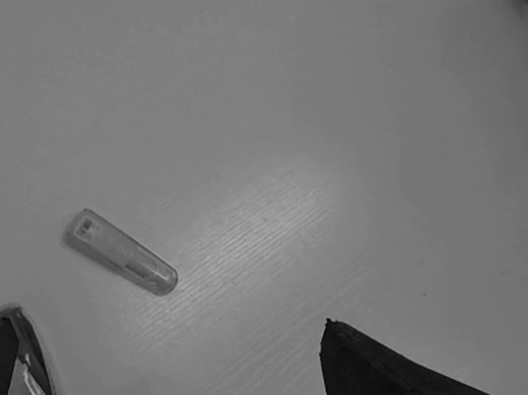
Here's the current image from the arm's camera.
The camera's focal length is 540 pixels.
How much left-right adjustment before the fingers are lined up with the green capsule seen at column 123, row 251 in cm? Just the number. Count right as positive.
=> -3.6
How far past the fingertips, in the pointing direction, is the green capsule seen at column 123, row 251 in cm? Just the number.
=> 16.6
